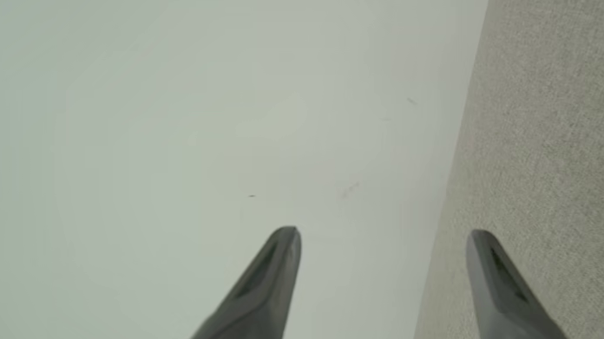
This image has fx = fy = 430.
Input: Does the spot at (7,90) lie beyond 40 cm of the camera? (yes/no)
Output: Yes.
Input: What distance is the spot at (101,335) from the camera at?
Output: 89.2 cm or so.
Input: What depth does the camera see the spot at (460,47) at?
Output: I'd estimate 58.9 cm.
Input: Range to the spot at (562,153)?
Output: It's roughly 17.4 cm from the lens.
